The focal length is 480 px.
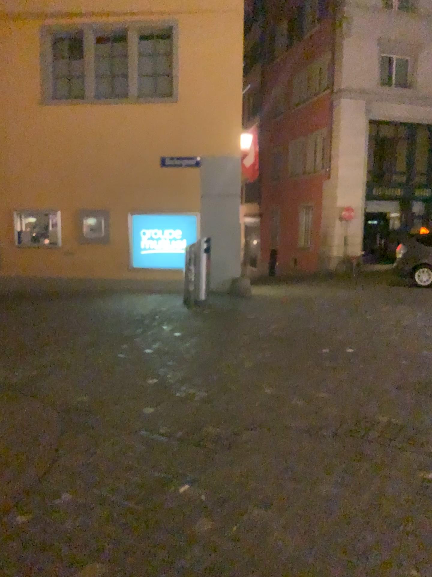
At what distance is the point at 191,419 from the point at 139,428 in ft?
1.32

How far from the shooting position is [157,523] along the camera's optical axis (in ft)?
7.88

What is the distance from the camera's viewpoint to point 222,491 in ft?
8.80

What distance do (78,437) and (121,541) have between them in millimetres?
1226

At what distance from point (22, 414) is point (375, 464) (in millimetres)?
2622

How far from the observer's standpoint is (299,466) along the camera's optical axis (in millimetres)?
2947

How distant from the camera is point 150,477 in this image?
9.29 ft

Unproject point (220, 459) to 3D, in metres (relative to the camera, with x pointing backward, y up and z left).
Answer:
(-3.05, -1.12, -0.03)

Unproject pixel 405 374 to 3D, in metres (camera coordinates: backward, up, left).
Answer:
(-4.65, -0.88, -1.83)

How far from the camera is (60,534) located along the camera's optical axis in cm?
234

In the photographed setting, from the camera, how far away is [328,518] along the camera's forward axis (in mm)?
2422

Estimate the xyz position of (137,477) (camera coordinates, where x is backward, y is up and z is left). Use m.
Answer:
(-2.84, -1.14, 0.46)

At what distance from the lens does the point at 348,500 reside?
8.43ft

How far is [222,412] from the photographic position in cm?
381

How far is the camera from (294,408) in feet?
12.8
